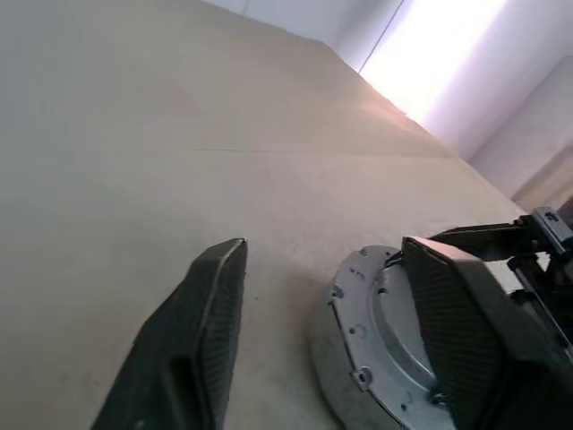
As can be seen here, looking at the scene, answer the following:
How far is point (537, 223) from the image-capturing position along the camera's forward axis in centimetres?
17.5

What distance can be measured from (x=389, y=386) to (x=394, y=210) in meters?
0.21

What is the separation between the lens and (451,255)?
0.259 ft

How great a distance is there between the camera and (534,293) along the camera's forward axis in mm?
174

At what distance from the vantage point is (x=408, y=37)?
2.902 ft

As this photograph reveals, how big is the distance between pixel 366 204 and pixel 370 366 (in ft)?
0.60

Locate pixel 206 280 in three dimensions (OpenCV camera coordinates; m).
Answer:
(-0.016, 0.013, 0.071)

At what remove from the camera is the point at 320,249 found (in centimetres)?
22.5

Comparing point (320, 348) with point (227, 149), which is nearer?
point (320, 348)

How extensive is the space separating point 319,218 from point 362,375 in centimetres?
13.0

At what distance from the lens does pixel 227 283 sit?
7.9 centimetres

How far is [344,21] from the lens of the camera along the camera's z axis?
83.0 centimetres

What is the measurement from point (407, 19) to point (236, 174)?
2.714ft

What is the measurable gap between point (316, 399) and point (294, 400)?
1.1 centimetres

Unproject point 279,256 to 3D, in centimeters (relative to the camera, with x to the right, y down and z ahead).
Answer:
(-0.4, 2.3, 20.4)

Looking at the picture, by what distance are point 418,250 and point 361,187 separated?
24.0 centimetres

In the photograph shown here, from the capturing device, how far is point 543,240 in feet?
0.56

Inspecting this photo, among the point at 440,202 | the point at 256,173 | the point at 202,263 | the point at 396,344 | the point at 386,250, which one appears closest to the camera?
the point at 202,263

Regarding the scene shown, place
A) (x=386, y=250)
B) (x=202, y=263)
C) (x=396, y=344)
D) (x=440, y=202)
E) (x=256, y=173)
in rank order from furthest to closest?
(x=440, y=202)
(x=256, y=173)
(x=386, y=250)
(x=396, y=344)
(x=202, y=263)

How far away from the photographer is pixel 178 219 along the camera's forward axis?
18.8 centimetres

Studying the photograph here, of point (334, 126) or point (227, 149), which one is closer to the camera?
point (227, 149)

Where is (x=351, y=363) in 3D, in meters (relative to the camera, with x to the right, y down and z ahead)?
(0.026, 0.059, 0.140)
